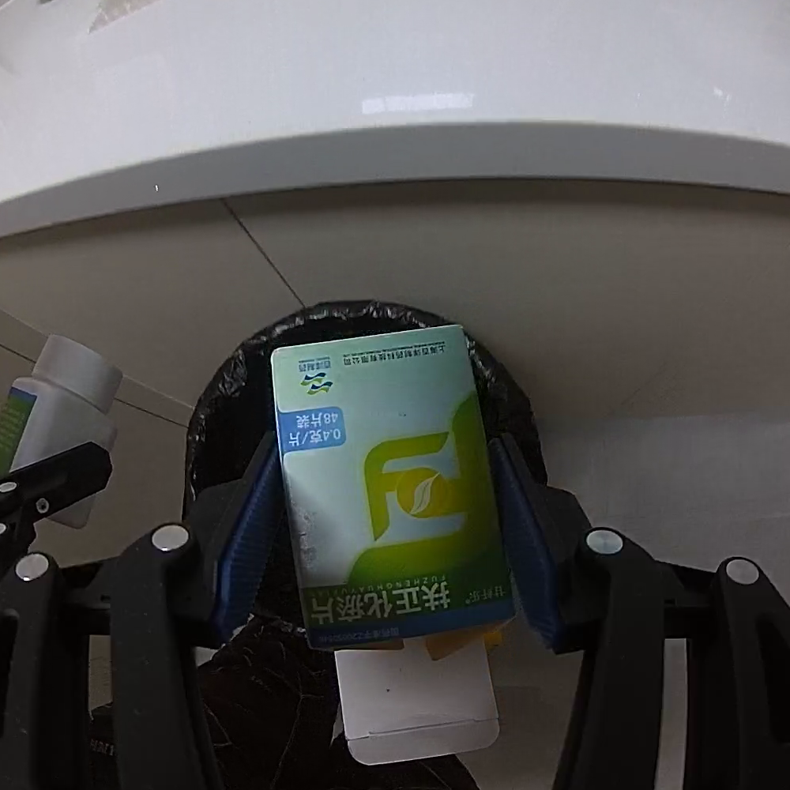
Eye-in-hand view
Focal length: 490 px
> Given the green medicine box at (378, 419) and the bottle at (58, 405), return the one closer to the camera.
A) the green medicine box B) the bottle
A
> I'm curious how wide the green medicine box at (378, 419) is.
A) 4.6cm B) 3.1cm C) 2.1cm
A
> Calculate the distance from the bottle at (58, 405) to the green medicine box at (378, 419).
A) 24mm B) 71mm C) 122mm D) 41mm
C
